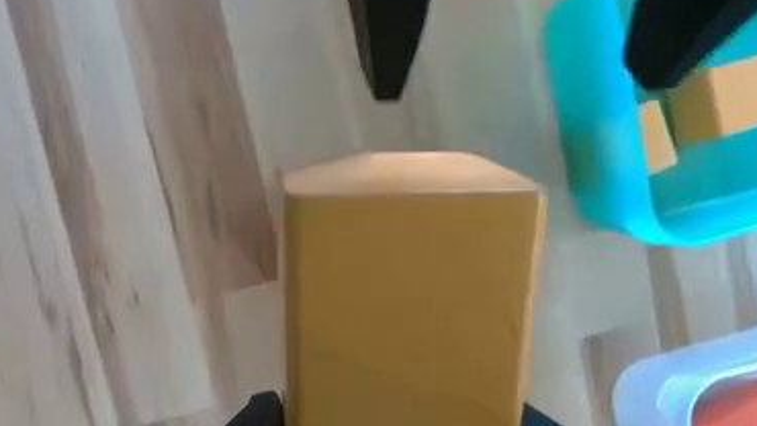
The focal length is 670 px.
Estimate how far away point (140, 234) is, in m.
0.295
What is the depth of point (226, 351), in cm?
30.6
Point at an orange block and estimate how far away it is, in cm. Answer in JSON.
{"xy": [408, 388], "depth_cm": 8.0}
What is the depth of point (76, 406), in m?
0.300
